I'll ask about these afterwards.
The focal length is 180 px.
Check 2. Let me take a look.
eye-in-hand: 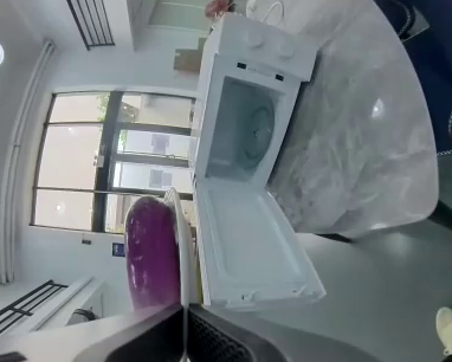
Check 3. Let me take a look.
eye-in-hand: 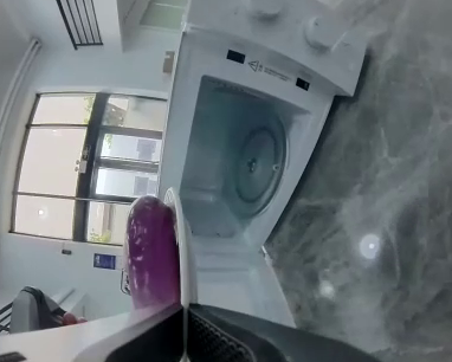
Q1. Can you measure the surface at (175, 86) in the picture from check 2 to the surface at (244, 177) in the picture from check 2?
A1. ~417.0 cm

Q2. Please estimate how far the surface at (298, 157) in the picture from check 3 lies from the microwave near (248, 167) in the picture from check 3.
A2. ~16.5 cm

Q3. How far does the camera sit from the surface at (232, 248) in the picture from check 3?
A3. ~36.3 cm

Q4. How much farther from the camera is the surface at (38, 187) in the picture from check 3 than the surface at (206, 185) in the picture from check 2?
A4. 211.0 cm

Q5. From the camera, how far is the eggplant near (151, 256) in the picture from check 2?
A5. ~10.3 cm

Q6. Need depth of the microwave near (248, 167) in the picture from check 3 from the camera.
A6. ~46.2 cm

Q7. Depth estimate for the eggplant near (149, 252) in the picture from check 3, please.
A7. ~10.3 cm

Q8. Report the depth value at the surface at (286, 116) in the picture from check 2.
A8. ~51.7 cm

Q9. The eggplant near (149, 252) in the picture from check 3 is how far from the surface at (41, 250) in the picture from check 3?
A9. ~445.8 cm

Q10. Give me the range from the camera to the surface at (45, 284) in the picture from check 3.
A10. ~212.8 cm

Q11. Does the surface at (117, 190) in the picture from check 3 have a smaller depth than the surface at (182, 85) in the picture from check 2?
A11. Yes

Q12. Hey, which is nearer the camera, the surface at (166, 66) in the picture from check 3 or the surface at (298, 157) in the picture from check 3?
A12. The surface at (298, 157) in the picture from check 3

